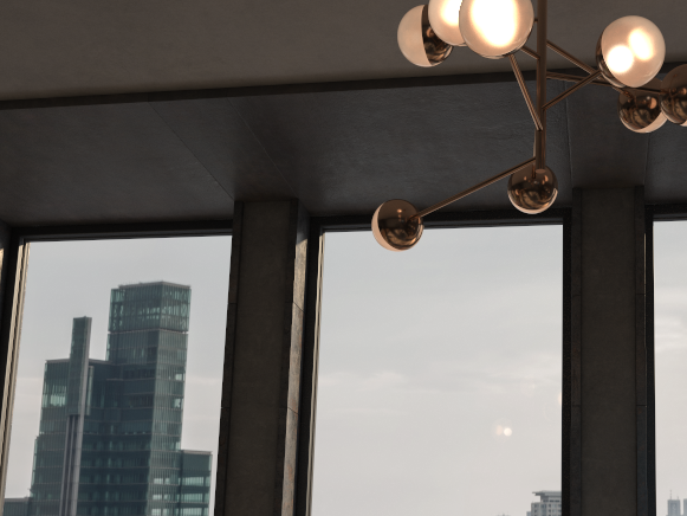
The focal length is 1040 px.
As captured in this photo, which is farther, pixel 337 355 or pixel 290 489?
pixel 337 355

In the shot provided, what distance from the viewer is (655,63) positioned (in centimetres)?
292

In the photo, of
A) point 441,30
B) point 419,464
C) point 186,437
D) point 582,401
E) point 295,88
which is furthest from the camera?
point 186,437

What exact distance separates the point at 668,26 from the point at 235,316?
9.21 feet

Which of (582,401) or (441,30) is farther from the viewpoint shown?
(582,401)

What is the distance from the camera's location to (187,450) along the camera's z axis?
238 inches

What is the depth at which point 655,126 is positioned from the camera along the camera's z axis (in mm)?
3696

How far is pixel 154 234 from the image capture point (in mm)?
6552

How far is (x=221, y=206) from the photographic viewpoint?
20.5ft

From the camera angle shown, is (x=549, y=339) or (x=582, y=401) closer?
(x=582, y=401)

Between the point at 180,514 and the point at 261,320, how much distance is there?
3.97ft

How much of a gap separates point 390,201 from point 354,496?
7.85 ft

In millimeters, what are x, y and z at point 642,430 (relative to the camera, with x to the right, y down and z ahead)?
(1523, 863, 5169)

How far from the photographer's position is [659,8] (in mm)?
4195

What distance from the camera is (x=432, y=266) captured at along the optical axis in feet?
19.9

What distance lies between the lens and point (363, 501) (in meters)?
5.69

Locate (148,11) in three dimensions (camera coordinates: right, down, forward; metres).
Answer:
(-0.77, -0.97, 4.48)

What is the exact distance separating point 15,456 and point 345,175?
102 inches

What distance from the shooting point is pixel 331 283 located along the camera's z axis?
243 inches

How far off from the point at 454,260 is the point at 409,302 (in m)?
0.35

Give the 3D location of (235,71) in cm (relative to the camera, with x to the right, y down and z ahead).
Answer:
(-47, -81, 488)

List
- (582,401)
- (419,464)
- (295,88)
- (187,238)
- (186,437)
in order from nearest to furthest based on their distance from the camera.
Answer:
(295,88) → (582,401) → (419,464) → (186,437) → (187,238)

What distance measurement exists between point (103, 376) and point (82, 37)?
2.31 metres
